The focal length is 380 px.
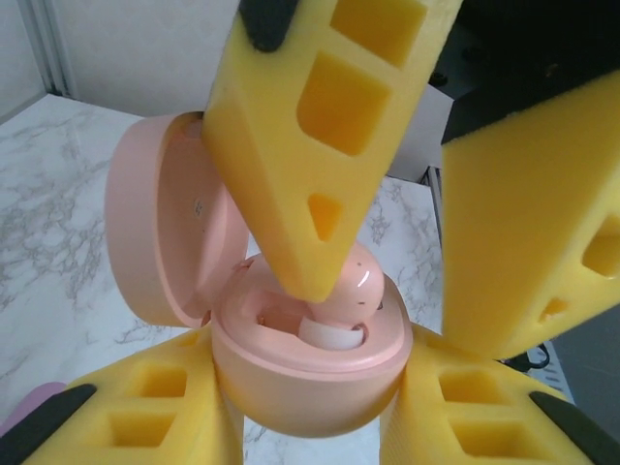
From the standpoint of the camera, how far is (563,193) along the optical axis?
0.214ft

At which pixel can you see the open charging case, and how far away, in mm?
(310, 379), 55 mm

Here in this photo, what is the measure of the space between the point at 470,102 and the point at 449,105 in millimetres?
622

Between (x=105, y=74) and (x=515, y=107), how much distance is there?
2.644ft

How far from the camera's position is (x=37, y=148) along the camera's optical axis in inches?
22.21

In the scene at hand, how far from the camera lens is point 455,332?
0.08m

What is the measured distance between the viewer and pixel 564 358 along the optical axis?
47.2 cm

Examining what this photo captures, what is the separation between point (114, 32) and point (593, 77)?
774mm

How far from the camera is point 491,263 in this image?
2.93 inches

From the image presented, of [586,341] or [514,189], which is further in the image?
[586,341]

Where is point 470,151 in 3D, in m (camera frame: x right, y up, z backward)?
(0.040, 0.020, -0.093)

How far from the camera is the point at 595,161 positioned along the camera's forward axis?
6.2 cm

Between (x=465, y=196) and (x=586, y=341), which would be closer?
(x=465, y=196)

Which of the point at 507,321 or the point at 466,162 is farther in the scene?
the point at 466,162

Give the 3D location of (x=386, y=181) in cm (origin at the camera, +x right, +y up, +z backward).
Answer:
(14.2, 9.1, -68.4)

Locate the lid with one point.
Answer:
(146, 242)

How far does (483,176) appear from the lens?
85mm

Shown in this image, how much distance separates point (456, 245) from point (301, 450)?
12.88 inches

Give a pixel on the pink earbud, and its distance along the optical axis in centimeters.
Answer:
[342, 303], 6.4 centimeters

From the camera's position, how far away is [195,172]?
8.2 cm
